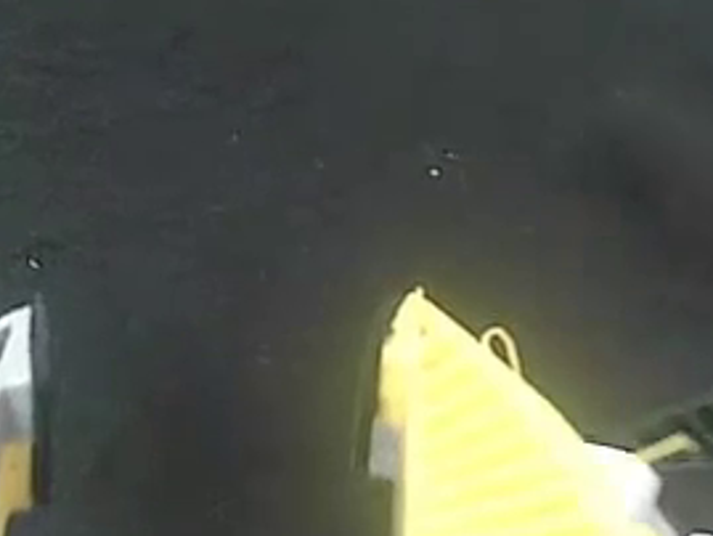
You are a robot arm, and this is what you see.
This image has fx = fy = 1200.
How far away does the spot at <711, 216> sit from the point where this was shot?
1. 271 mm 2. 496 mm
1
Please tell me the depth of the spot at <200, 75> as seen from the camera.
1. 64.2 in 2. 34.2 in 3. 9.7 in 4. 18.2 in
3
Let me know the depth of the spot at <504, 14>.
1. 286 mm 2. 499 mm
1
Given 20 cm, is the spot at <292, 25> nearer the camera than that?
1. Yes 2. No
2
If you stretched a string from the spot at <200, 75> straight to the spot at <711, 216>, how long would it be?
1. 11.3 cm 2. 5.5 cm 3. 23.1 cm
1
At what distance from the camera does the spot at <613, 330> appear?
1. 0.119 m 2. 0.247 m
2
